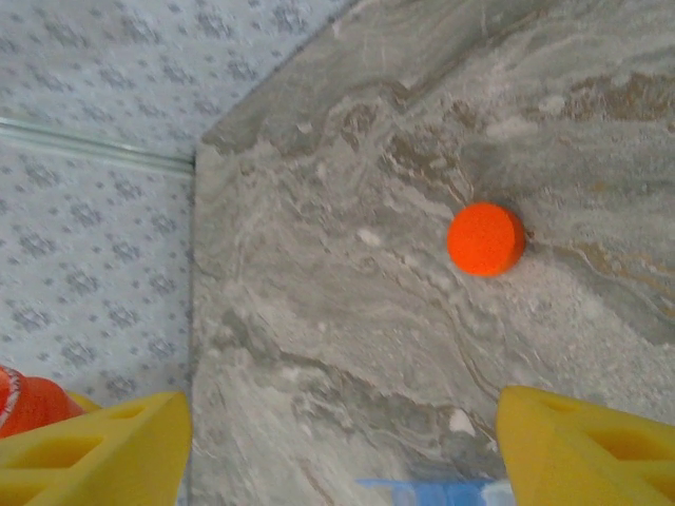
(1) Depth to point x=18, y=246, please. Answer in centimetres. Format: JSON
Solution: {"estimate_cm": 63.3}
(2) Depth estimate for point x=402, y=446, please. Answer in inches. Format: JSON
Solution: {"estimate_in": 13.7}
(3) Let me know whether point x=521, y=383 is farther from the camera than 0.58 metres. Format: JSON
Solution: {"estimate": false}
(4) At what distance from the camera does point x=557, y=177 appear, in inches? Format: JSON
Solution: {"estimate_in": 10.5}
